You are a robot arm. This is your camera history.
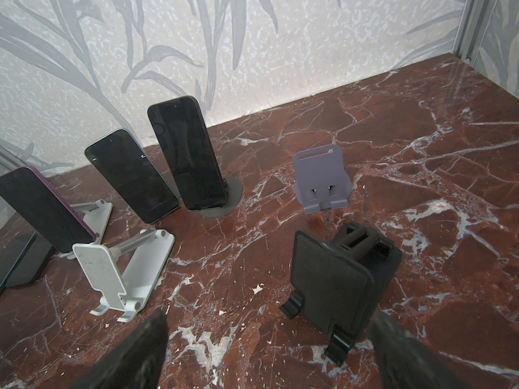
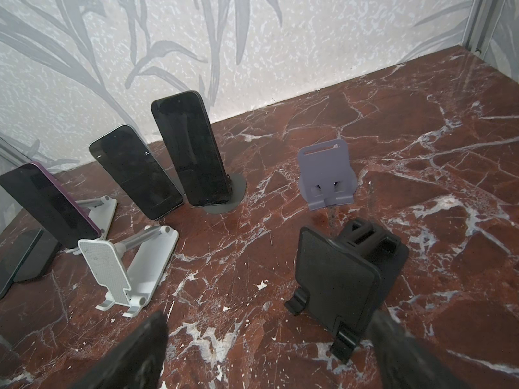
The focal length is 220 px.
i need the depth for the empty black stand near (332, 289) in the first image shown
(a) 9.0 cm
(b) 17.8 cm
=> (b)
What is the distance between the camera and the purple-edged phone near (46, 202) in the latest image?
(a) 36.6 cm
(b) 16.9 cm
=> (a)
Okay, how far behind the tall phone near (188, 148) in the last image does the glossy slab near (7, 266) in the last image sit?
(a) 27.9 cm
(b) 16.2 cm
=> (b)
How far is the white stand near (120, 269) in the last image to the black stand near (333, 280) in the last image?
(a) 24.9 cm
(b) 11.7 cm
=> (a)
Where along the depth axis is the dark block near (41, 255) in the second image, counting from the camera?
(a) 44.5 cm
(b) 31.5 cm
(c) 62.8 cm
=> (a)
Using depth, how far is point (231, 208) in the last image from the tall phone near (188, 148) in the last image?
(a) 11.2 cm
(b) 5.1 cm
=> (a)
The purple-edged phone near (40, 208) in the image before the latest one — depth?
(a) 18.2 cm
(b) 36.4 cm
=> (b)
